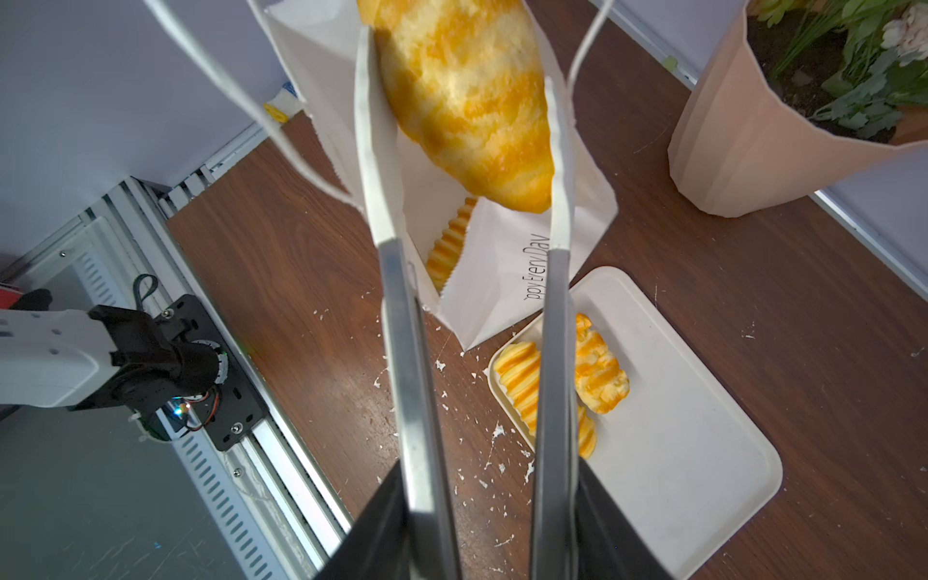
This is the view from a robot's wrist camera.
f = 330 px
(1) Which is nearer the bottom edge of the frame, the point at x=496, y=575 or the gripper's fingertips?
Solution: the point at x=496, y=575
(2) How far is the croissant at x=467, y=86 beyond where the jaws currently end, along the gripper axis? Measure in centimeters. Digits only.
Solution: 6.7
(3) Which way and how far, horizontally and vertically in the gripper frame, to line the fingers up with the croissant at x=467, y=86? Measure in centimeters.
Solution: 0.8 left; 9.7 up
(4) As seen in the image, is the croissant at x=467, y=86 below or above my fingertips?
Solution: above
